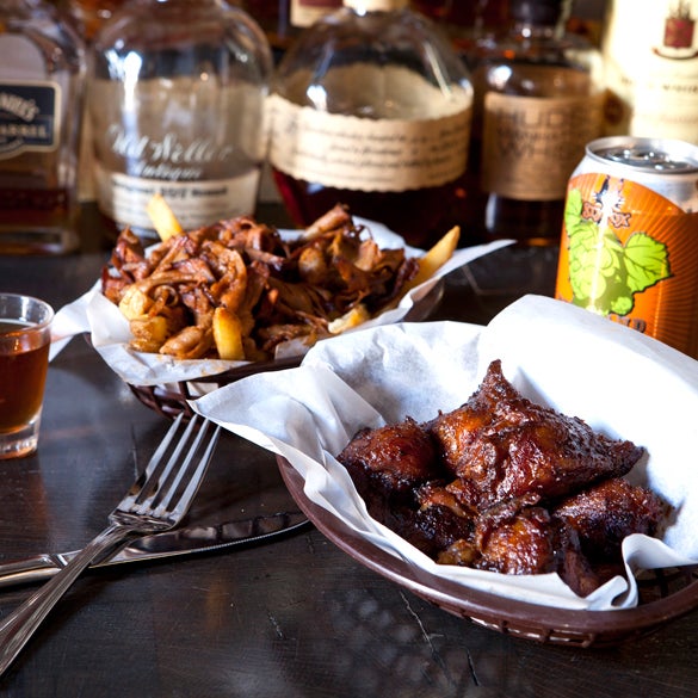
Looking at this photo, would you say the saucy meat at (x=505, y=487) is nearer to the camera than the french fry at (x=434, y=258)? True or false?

true

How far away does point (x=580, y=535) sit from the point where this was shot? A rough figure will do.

About 74 cm from the camera.

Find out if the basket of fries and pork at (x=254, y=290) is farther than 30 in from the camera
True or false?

true

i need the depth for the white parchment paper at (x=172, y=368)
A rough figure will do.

Approximately 87 cm.

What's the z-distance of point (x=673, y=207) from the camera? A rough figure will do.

That's 89 cm.

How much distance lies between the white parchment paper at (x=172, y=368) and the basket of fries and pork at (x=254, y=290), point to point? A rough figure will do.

Just about 7 cm.

